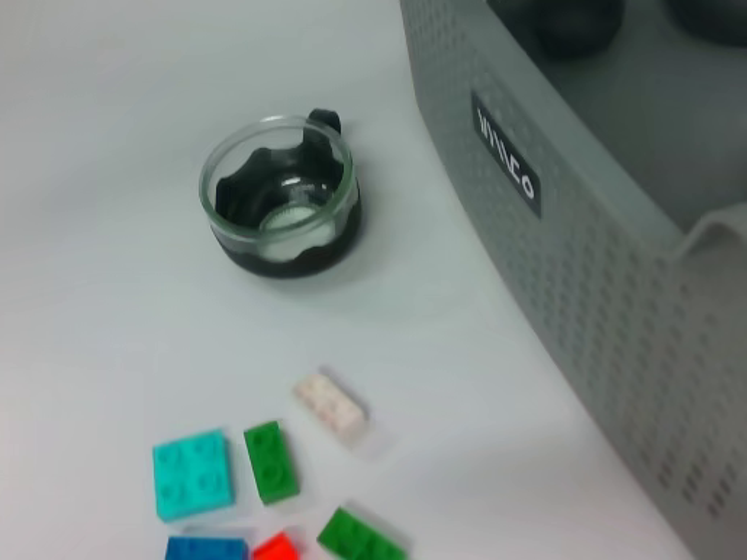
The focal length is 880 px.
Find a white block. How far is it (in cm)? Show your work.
Location: (329, 404)
Edge pixels: (304, 378), (360, 434)
Size in the image = √((360 − 304)² + (434 − 378)²) = 79 px
Real size ≈ 3.6 cm
Depth = focal length × real size ÷ size in the image = 880 × 3.6 ÷ 79 = 40.1 cm
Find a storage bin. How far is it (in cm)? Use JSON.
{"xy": [544, 240], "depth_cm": 31.5}
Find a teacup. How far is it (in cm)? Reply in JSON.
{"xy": [280, 200], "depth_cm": 44.9}
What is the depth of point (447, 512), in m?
0.35
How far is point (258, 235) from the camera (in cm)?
39.9
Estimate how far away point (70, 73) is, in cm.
57.4
